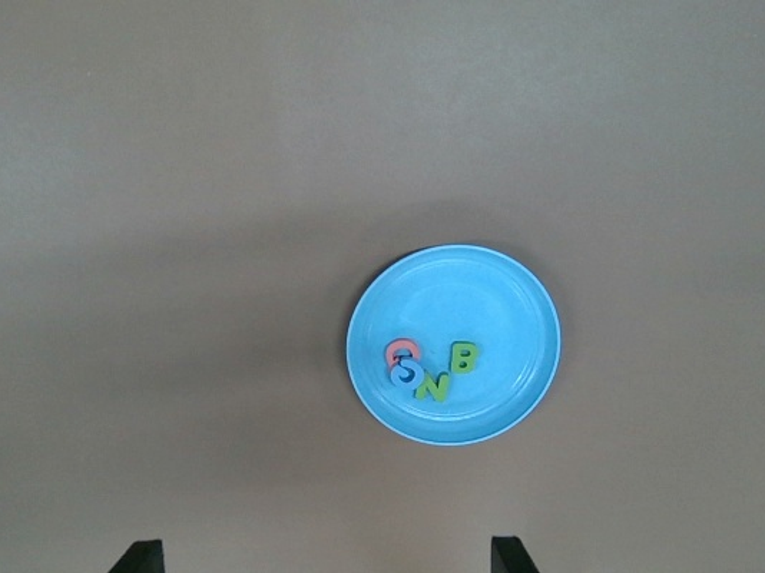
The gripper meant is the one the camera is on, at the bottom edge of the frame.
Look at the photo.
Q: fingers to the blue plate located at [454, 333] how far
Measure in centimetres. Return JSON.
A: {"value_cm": 38.6}
